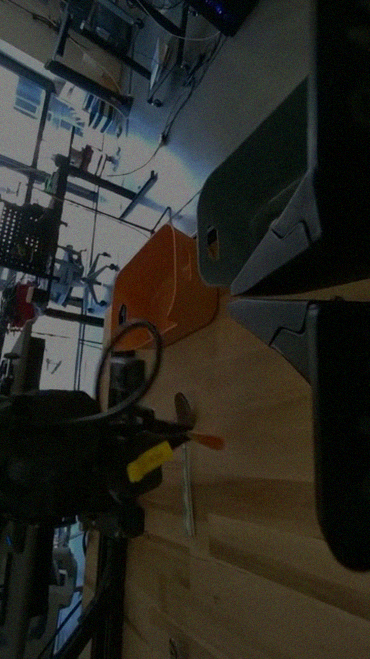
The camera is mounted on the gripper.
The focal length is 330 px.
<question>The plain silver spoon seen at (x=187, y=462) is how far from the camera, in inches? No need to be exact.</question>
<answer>I'd estimate 18 inches.</answer>
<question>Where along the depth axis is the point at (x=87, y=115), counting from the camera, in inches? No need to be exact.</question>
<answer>Somewhere near 175 inches.</answer>
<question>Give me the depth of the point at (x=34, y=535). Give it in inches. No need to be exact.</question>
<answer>Around 32 inches.</answer>
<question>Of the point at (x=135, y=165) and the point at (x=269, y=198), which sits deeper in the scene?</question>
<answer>The point at (x=135, y=165) is farther.</answer>
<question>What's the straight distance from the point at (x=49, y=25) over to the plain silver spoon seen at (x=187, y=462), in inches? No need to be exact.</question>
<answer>About 227 inches.</answer>
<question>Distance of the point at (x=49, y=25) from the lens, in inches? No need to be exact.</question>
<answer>Its depth is about 167 inches.</answer>
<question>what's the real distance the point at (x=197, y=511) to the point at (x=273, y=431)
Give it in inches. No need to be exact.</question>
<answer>Best guess: 6 inches.</answer>
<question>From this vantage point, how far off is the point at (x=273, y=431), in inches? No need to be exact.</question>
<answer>It's about 13 inches away.</answer>
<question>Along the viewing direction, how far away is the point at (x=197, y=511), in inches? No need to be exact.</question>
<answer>Looks like 16 inches.</answer>
